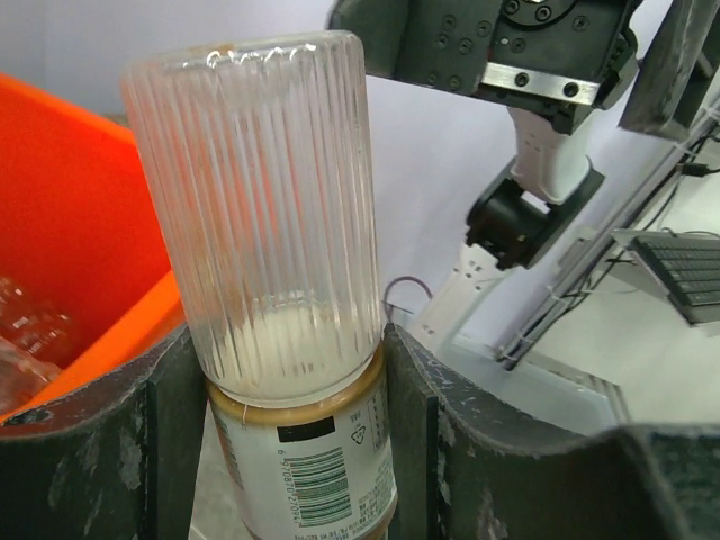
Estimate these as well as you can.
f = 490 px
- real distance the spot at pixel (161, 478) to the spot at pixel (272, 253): 0.050m
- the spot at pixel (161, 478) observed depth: 0.093m
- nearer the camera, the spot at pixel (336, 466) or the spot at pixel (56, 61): The spot at pixel (336, 466)
